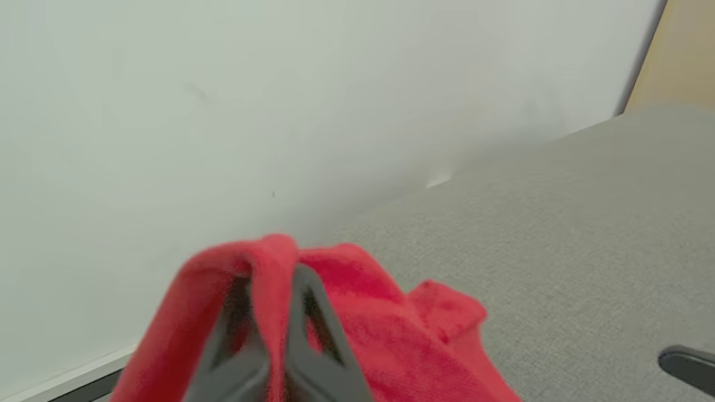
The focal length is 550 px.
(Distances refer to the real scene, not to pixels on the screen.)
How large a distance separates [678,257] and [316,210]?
1.735 ft

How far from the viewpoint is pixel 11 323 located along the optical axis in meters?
0.612

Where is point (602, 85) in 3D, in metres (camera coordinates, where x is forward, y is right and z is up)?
(1.610, 0.649, 0.307)

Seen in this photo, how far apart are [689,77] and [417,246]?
3.873ft

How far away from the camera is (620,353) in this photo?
499 mm

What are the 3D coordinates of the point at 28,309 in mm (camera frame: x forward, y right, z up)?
(622, -409, -134)

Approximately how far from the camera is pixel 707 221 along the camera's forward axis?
689 millimetres

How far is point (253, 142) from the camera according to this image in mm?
792

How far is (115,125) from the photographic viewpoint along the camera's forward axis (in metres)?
0.619

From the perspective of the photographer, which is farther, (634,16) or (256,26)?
(634,16)

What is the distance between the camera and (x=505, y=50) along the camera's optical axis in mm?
1174

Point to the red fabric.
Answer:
(444, 394)

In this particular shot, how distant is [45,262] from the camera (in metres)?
0.616

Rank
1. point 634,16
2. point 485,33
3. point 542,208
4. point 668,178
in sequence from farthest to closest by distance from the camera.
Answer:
point 634,16, point 485,33, point 668,178, point 542,208

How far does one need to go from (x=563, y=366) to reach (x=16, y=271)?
1.932 feet

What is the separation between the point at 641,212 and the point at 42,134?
27.06 inches

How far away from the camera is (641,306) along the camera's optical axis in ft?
1.793

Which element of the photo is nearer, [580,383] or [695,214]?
[580,383]
